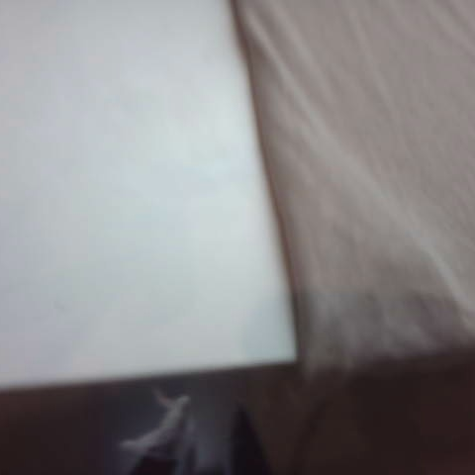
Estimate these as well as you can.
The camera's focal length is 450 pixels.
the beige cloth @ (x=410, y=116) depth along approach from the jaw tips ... 7.8 inches
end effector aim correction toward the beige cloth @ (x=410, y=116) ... 3.8 inches to the right; 0.6 inches up
